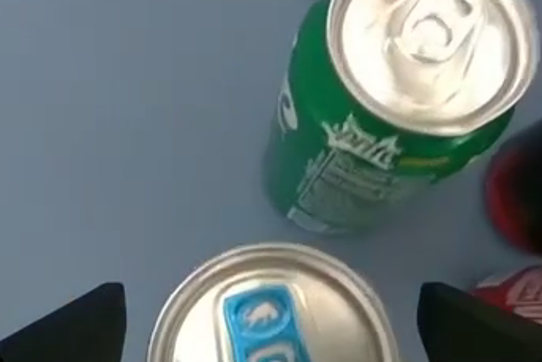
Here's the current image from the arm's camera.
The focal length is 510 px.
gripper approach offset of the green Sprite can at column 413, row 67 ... 1.5 inches
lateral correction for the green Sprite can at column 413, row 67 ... right
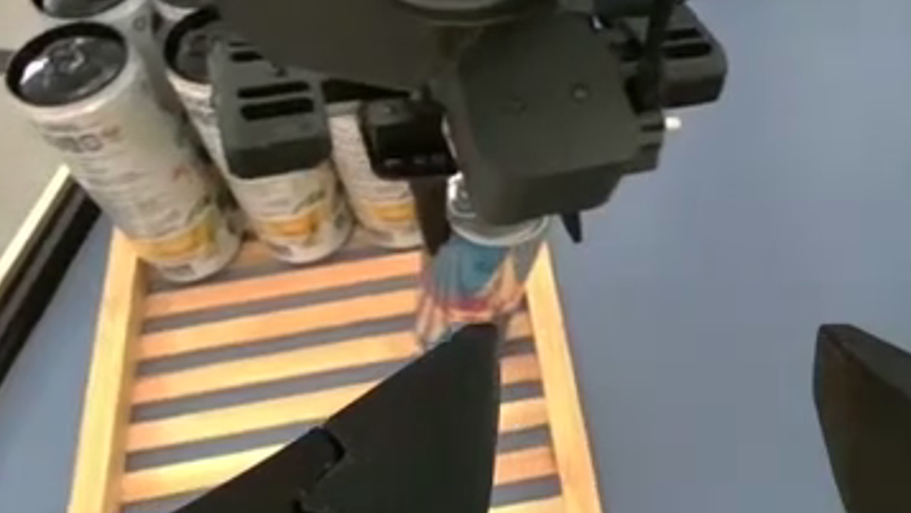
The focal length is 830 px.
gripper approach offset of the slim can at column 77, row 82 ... 10.9 inches
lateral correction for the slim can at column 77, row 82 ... left
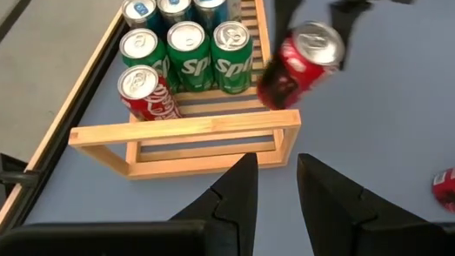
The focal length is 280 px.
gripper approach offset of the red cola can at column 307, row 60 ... 7.5 inches
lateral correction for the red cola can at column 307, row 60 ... right
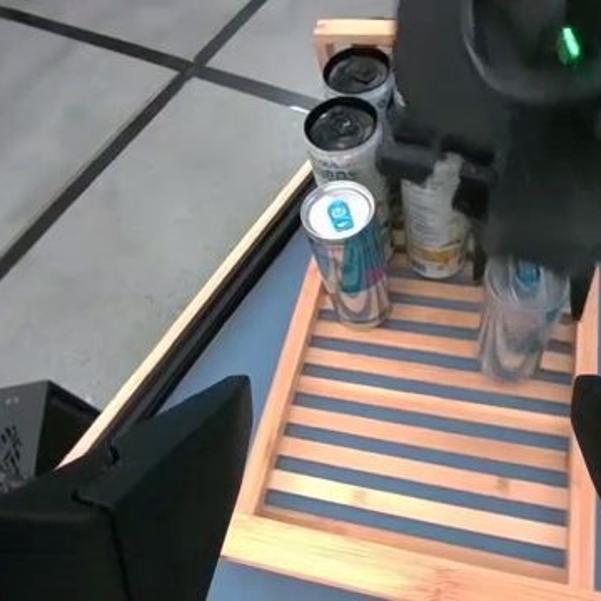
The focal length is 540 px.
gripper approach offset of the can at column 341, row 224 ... 10.7 inches
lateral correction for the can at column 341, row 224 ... left
